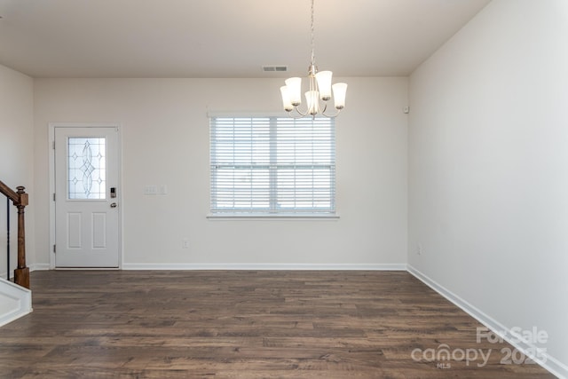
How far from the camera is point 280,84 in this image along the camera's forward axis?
4.62 meters

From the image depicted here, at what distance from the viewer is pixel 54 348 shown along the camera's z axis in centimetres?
242

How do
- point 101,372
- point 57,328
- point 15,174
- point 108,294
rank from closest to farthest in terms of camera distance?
1. point 101,372
2. point 57,328
3. point 108,294
4. point 15,174

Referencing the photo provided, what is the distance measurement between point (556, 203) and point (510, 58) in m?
1.20

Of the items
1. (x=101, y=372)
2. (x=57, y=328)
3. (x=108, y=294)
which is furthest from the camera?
(x=108, y=294)

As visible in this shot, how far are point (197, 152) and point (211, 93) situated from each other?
0.87 metres

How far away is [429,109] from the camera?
3898 mm

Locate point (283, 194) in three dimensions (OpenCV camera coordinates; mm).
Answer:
(-6, 77, 4660)

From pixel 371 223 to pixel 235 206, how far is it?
6.49 feet

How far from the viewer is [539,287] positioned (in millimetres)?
2219

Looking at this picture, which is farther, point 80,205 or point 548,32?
point 80,205

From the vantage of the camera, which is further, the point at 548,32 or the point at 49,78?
the point at 49,78

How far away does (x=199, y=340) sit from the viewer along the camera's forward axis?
2539mm

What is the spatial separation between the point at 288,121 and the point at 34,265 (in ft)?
13.9

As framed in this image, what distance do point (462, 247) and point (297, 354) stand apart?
1989 millimetres

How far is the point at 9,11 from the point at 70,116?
1961 millimetres

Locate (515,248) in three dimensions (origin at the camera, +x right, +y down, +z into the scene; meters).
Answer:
(1.77, 0.45, 2.46)

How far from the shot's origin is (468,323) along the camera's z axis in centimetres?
283

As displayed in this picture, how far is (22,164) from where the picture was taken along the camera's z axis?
175 inches

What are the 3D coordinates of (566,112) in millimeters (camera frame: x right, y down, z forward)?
(1765, -482, 2006)

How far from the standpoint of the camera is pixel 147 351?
238 cm

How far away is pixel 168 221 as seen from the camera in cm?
465
